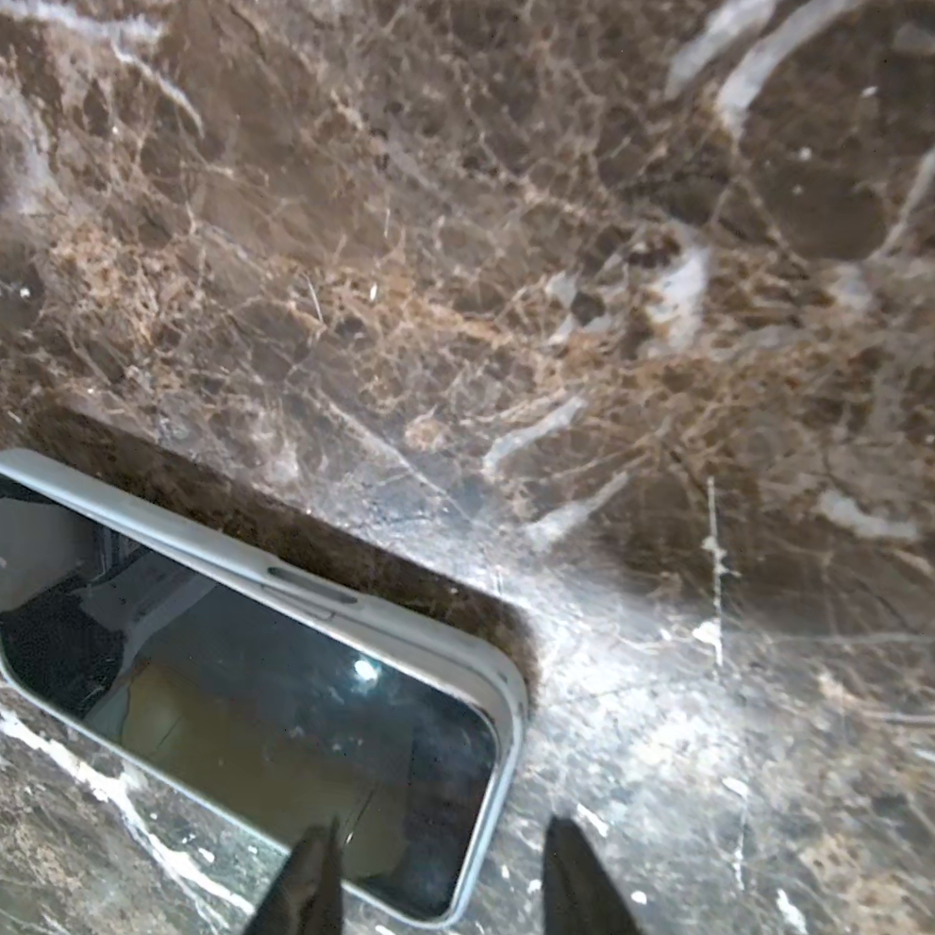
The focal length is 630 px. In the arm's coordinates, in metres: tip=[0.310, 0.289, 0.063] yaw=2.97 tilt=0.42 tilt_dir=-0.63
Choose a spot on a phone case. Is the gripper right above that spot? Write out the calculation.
Phone case: at (492, 691)
Going straight down, the gripper lands at: (499, 720)
Gap right in the picture ≈ -0.002 m
Gap up in the picture ≈ 0.005 m
Picture right, in the arm's axes = (cos(yaw), sin(yaw)) = (cos(2.97), sin(2.97)) = (-0.985, 0.171)
Picture up, in the arm's axes = (-sin(yaw), cos(yaw)) = (-0.171, -0.985)
Move = gap right × picture right + gap up × picture up = -0.002 × (-0.985, 0.171) + 0.005 × (-0.171, -0.985) = (0.001, -0.005) m
Target = tip + move = (0.310, 0.289) + (0.001, -0.005) = (0.311, 0.284) m
Distance to move = √(0.001² + (-0.005)²) = 0.005 m
Lined up (within 0.02 m)? 0.005 < 0.02, so yes
